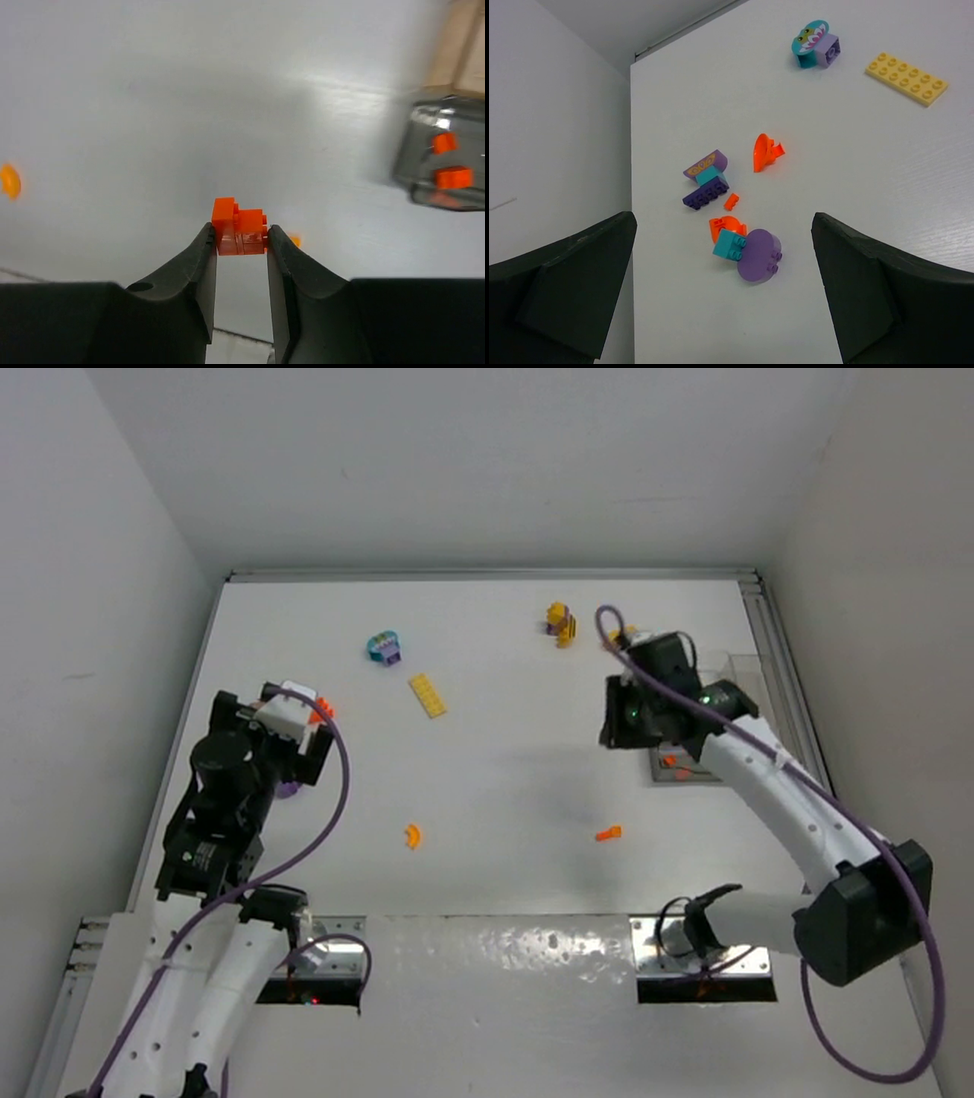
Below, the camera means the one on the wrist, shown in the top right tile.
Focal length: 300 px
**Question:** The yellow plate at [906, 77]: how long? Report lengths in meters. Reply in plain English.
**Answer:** The length of the yellow plate at [906, 77] is about 0.096 metres.

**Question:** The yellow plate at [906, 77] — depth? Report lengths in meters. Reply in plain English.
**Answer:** From the lens, the yellow plate at [906, 77] is about 0.375 metres away.

